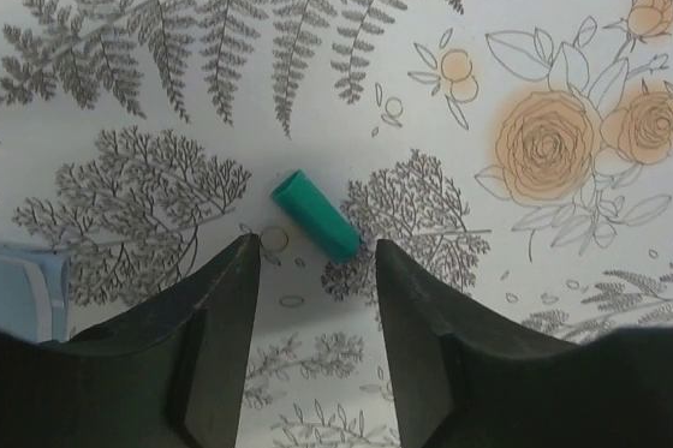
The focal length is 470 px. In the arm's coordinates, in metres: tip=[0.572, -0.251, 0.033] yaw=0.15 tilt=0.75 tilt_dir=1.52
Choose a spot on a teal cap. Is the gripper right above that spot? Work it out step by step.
Teal cap: at (297, 193)
Going straight down, the gripper lands at: (315, 246)
Error right in the image ≈ -0.006 m
Error up in the image ≈ 0.018 m
Image right, in the arm's axes = (cos(yaw), sin(yaw)) = (cos(0.15), sin(0.15)) = (0.989, 0.149)
Image up, in the arm's axes = (-sin(yaw), cos(yaw)) = (-0.149, 0.989)
Move = error right · image right + error up · image up = -0.006 · (0.989, 0.149) + 0.018 · (-0.149, 0.989) = (-0.009, 0.017) m
Target = tip + move = (0.572, -0.251) + (-0.009, 0.017) = (0.563, -0.234) m
Distance to move = √((-0.009)² + 0.017²) = 0.019 m
Lined up (within 0.02 m)? 0.019 < 0.02, so yes
